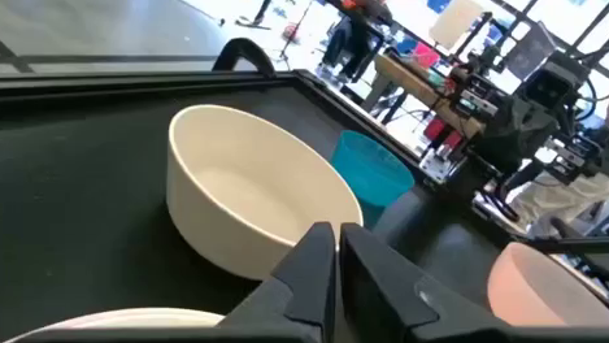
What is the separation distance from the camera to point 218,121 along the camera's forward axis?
388 mm

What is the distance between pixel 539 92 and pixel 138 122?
54.3cm

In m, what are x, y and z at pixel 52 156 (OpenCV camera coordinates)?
(-0.200, -0.012, 0.327)

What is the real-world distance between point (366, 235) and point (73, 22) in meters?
3.223

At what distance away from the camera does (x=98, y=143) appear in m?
0.370

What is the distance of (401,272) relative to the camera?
7.6cm

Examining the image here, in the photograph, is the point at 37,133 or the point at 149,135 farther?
the point at 149,135

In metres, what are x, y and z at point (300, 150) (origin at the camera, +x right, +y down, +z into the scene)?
(-0.004, -0.022, 0.423)

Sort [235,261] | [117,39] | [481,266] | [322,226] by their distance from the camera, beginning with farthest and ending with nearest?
[117,39], [481,266], [235,261], [322,226]

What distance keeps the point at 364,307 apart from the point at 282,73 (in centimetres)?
74.1

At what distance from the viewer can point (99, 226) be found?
0.972 feet

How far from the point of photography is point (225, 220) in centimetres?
27.9

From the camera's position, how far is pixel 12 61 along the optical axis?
2.041m

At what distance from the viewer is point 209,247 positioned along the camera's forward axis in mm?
302

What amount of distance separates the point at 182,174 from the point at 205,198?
0.025m

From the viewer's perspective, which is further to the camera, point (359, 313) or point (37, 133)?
point (37, 133)

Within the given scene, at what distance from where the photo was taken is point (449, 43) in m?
2.189
